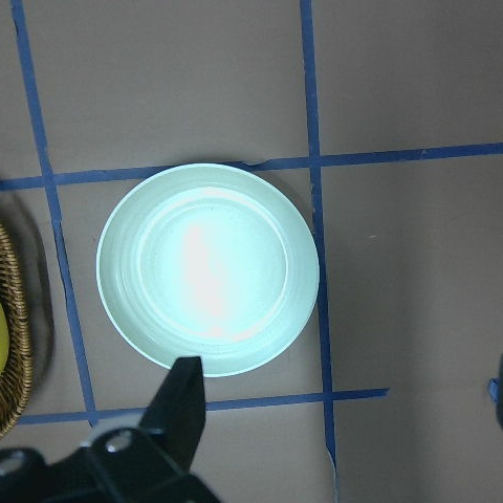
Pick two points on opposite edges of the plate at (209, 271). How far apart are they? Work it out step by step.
True size ≈ 19.8 cm
Opposite edges: (98, 245), (316, 291)
Apparent size = √((316 − 98)² + (291 − 245)²) = 223 px
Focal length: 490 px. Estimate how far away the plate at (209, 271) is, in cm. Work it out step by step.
Distance = focal length × true size ÷ apparent size = 490 × 19.8 ÷ 223 = 43.5 cm
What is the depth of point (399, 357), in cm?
49.3
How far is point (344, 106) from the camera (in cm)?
43.3
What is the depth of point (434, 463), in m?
0.524
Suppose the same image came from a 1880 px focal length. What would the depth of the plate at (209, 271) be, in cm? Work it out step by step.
Distance = focal length × true size ÷ apparent size = 1880 × 19.8 ÷ 223 = 166.9 cm
